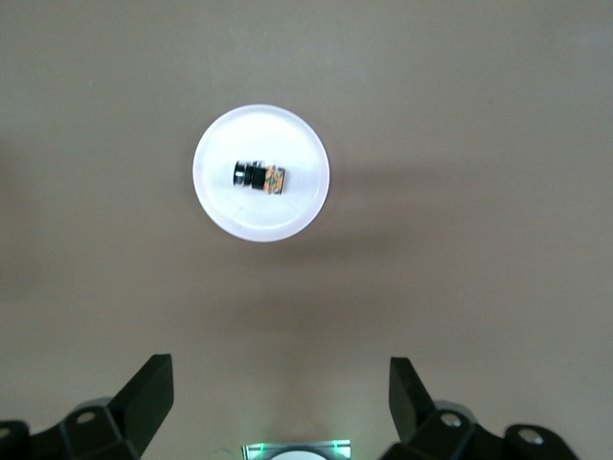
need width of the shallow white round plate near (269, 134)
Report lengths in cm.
~18.4 centimeters
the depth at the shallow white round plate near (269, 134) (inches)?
~19.5 inches
